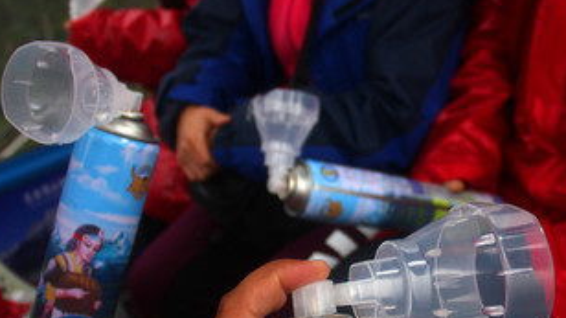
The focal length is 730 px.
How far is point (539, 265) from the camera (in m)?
0.357
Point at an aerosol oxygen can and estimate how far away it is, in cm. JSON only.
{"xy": [85, 260], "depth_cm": 45.8}
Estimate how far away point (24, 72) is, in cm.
41.3
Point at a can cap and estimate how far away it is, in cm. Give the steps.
Pixel: (59, 92)
Edge pixels: (0, 83), (140, 105)
Size in pixels = √((140 - 0)² + (105 - 83)²) = 142 px
Real size ≈ 8.3 cm
Depth = focal length · real size / size in pixels = 730 · 8.3 / 142 = 42.7 cm
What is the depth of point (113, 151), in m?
0.435
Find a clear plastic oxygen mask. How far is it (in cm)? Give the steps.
Pixel: (452, 280)
Edge pixels: (293, 302), (552, 267)
Size in pixels = √((552 - 293)² + (302 - 267)²) = 261 px
Real size ≈ 13.0 cm
Depth = focal length · real size / size in pixels = 730 · 13.0 / 261 = 36.4 cm
